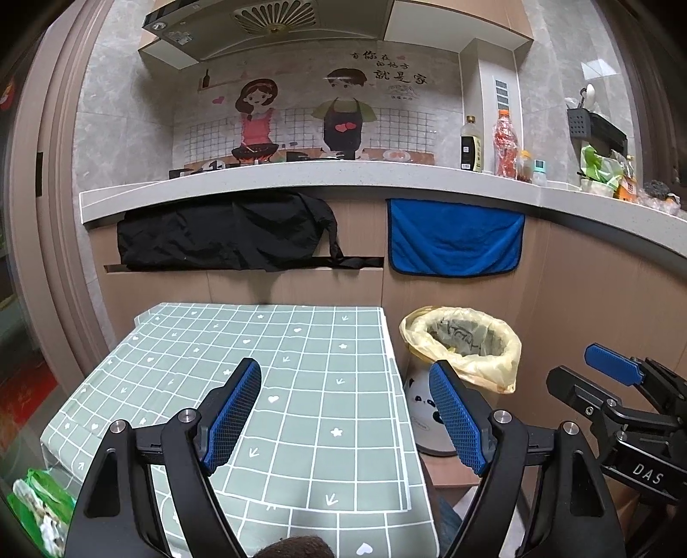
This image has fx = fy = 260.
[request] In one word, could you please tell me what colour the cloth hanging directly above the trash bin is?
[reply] Blue
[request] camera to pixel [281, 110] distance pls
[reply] The photo places pixel [281, 110] at a depth of 929mm.
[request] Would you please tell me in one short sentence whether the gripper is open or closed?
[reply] The gripper is open.
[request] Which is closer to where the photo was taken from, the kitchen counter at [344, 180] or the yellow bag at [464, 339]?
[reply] Between the yellow bag at [464, 339] and the kitchen counter at [344, 180], the nearer to the camera turns out to be the kitchen counter.
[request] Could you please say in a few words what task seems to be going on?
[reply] Possibly handling hanging kitchen cloths
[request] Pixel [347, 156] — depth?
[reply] Relative to the camera, pixel [347, 156] sits at a depth of 1014mm.
